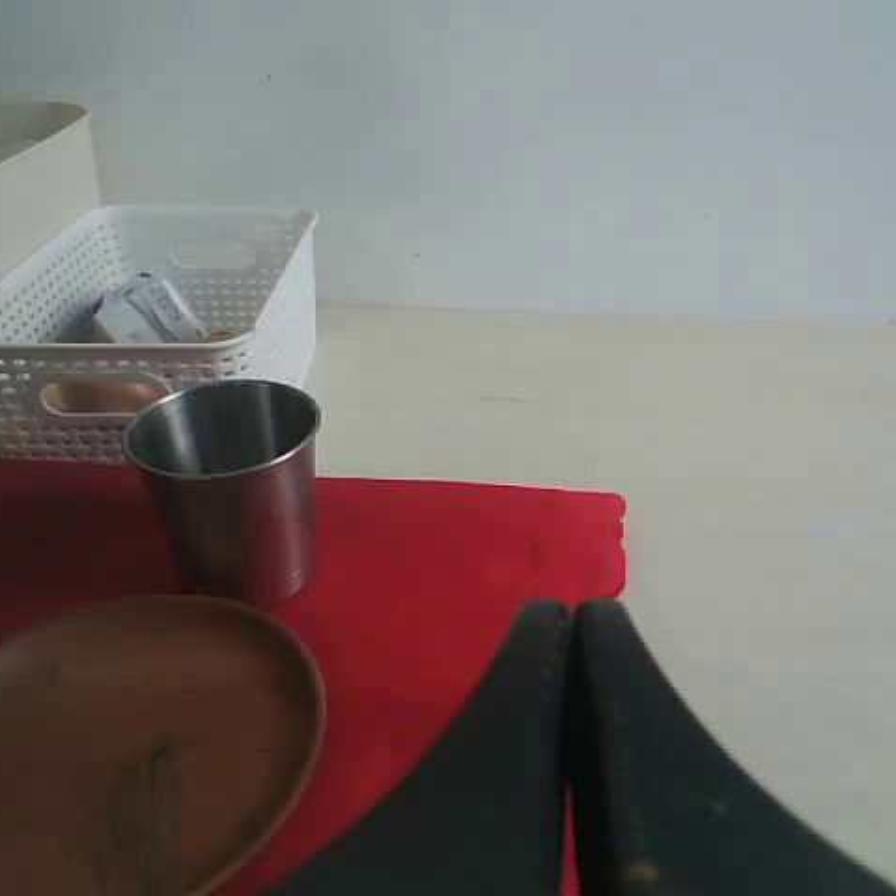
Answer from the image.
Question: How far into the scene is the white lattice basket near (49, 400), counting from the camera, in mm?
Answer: Roughly 448 millimetres.

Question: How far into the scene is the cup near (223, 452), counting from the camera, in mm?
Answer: Roughly 416 millimetres.

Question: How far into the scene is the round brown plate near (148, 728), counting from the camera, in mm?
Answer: Roughly 333 millimetres.

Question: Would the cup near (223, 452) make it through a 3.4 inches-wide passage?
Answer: yes

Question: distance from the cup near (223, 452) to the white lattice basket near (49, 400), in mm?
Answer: About 103 millimetres.

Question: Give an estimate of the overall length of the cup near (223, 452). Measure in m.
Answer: Around 0.093 metres long.

